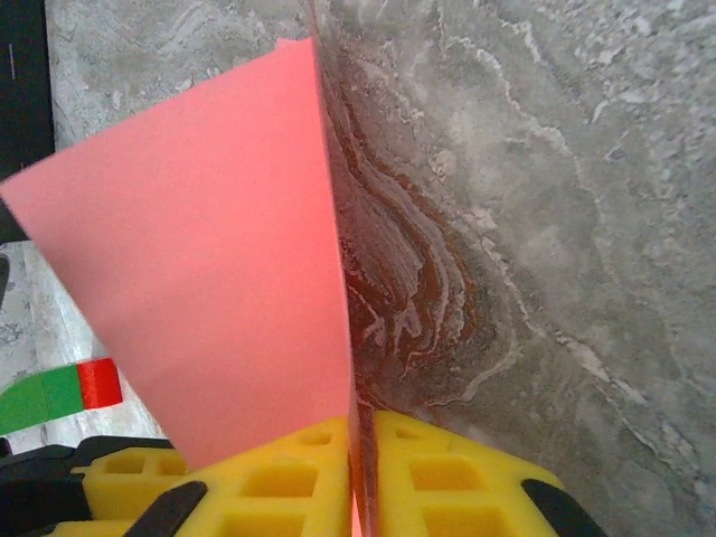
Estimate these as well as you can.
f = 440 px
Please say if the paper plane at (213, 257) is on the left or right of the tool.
Looks like left.
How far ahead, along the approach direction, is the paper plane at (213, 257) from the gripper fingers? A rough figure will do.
Estimated 0.03 m.
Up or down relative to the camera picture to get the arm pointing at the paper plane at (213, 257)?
That's a move up.
